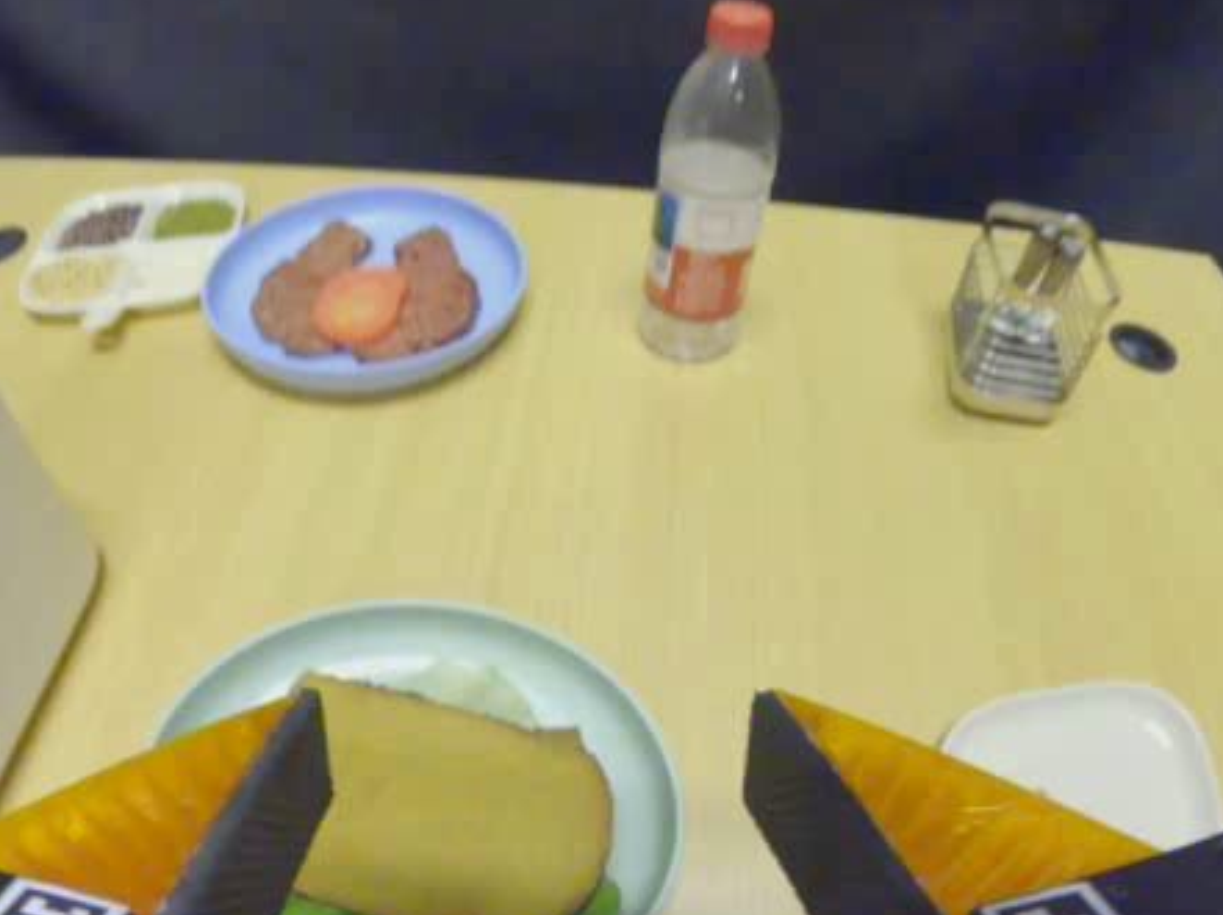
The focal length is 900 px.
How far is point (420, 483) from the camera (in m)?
0.46
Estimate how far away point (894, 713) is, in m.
0.34
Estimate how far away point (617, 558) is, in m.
0.42
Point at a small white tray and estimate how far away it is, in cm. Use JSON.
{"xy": [1102, 744], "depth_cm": 30.6}
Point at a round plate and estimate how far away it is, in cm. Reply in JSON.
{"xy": [386, 209], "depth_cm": 64.3}
